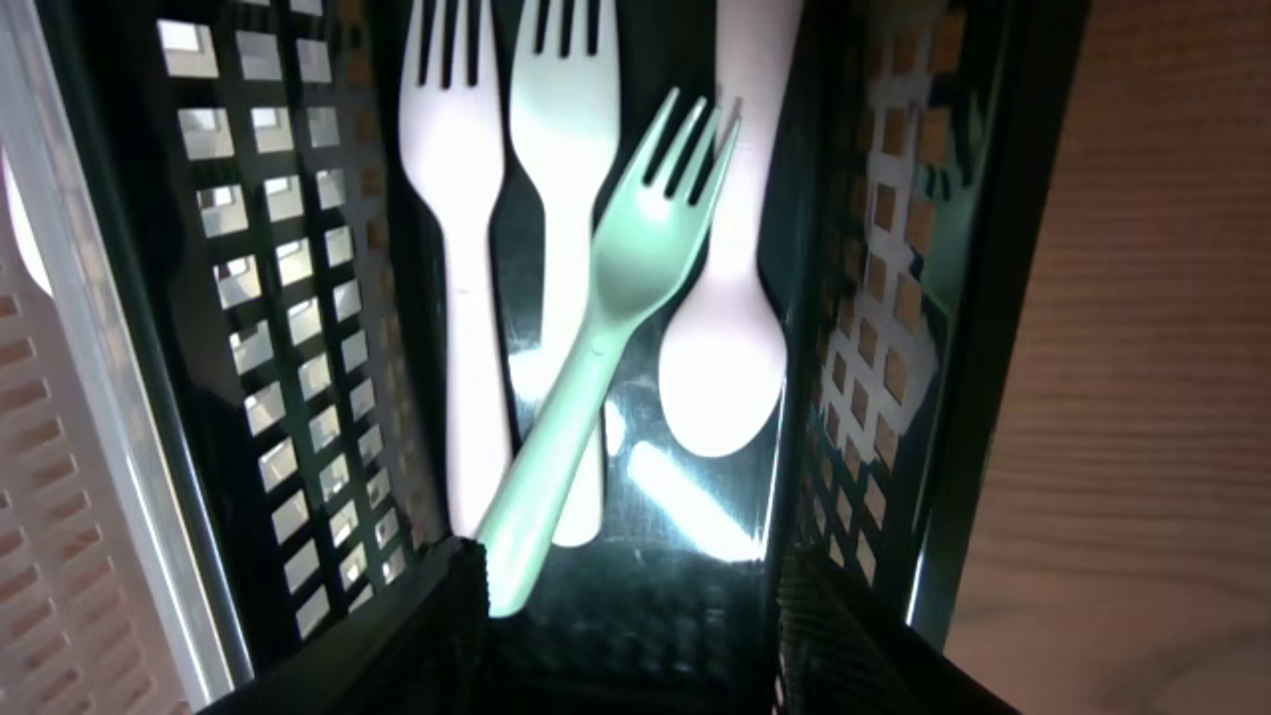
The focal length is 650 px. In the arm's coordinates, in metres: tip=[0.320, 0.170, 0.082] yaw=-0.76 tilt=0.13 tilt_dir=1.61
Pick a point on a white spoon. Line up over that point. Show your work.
White spoon: pixel (721, 360)
Spot straight below the gripper: (661, 380)
Gap right in the picture ≈ 0.016 m
Gap up in the picture ≈ 0.007 m
Picture right, in the arm's axes = (cos(yaw), sin(yaw)) = (cos(-0.76), sin(-0.76)) = (0.725, -0.689)
Picture up, in the arm's axes = (-sin(yaw), cos(yaw)) = (0.689, 0.725)
Move = gap right · picture right + gap up · picture up = 0.016 · (0.725, -0.689) + 0.007 · (0.689, 0.725) = (0.016, -0.006) m
New position = tip + move = (0.320, 0.170) + (0.016, -0.006) = (0.336, 0.164) m
Length of the move = √(0.016² + (-0.006)²) = 0.017 m
Already lined up (within 0.02 m)? 0.017 < 0.02, so yes
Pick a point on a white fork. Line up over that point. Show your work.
White fork: pixel (563, 110)
Spot straight below the gripper: (661, 380)
Gap right in the picture ≈ -0.024 m
Gap up in the picture ≈ 0.069 m
Picture right, in the arm's axes = (cos(yaw), sin(yaw)) = (cos(-0.76), sin(-0.76)) = (0.725, -0.689)
Picture up, in the arm's axes = (-sin(yaw), cos(yaw)) = (0.689, 0.725)
Move = gap right · picture right + gap up · picture up = -0.024 · (0.725, -0.689) + 0.069 · (0.689, 0.725) = (0.030, 0.067) m
New position = tip + move = (0.320, 0.170) + (0.030, 0.067) = (0.350, 0.237) m
Length of the move = √(0.030² + 0.067²) = 0.073 m
Already lined up (within 0.02 m)? 0.073 ≥ 0.02, so no
